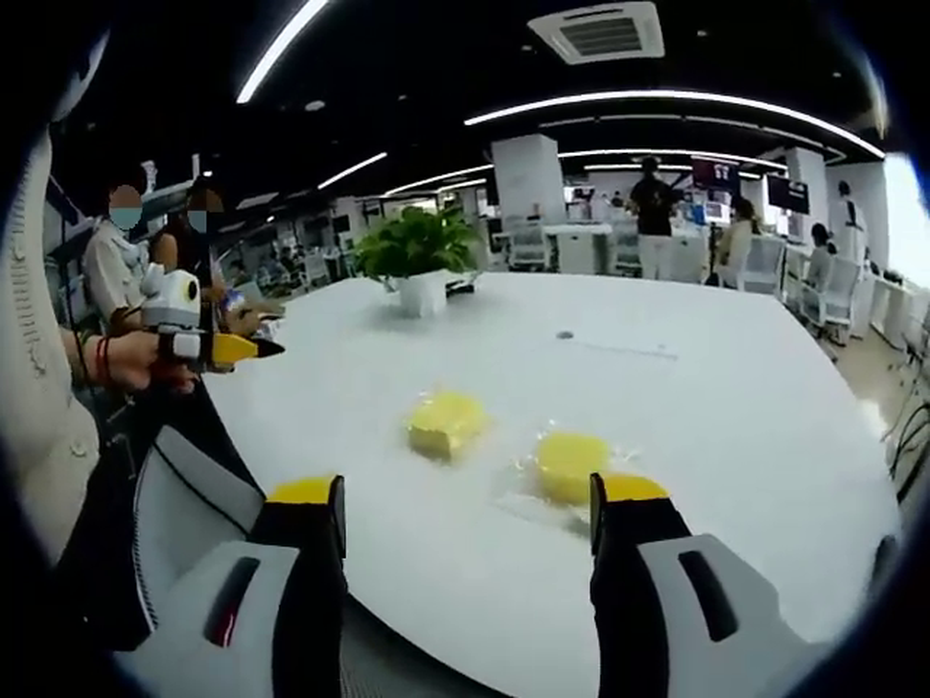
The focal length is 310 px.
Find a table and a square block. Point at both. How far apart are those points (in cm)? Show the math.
Table: pixel (728, 393), depth ≈ 35.7 cm
Square block: pixel (448, 420), depth ≈ 37.7 cm
Gap in the image plane ≈ 44.7 cm
Depth gap = 37.7 - 35.7 = 2.0 cm
Straight-line distance = √(gap in the image plane² + depth gap²) = √(44.7² + 2.0²) = 44.7 cm
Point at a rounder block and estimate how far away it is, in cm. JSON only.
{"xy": [573, 466], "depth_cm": 27.8}
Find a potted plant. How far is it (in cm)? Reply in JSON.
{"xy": [416, 250], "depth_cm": 79.1}
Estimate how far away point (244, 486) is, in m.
0.304
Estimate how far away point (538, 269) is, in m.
3.357
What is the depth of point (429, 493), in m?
0.319
